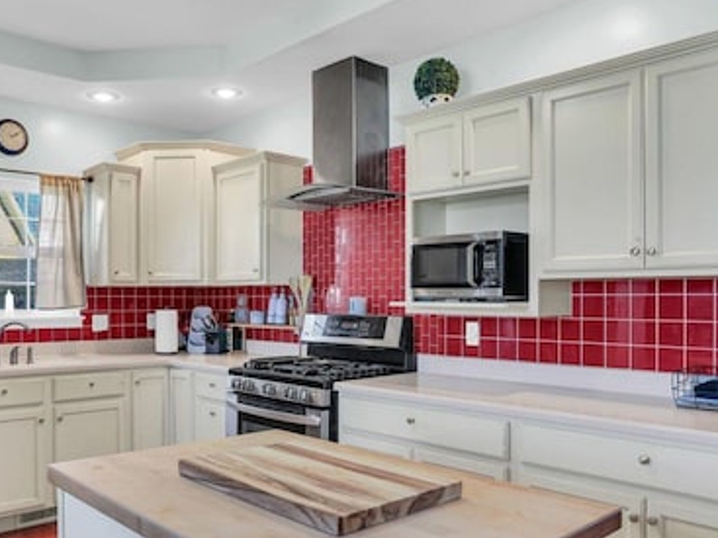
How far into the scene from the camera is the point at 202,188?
446 centimetres

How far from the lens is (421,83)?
135 inches

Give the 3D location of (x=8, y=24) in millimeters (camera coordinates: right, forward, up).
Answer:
(-1856, 3567, 1290)

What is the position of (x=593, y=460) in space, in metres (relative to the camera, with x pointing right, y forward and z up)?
(0.77, 2.29, -0.64)

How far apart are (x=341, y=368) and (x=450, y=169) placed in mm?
1107

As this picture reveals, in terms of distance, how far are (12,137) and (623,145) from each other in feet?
11.7

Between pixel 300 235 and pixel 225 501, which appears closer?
pixel 225 501

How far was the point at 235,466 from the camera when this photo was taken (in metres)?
1.47

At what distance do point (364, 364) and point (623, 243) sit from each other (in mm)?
1508

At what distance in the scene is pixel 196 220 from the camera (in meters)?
4.44

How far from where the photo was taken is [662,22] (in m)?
2.90

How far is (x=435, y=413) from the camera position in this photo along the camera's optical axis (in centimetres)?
276

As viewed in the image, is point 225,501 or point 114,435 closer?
point 225,501

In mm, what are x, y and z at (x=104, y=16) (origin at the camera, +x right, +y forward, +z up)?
(-1320, 3526, 1299)

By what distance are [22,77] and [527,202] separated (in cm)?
290

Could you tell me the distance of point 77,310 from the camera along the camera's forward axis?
4458mm

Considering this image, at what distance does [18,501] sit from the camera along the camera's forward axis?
3538 millimetres

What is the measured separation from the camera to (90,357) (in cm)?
428

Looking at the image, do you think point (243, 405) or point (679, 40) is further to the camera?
point (243, 405)

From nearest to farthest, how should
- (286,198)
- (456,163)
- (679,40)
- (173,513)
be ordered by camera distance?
(173,513) < (679,40) < (456,163) < (286,198)

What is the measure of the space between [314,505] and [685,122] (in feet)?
6.52

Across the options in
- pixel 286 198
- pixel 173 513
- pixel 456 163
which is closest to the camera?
pixel 173 513

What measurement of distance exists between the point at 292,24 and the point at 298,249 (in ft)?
4.51
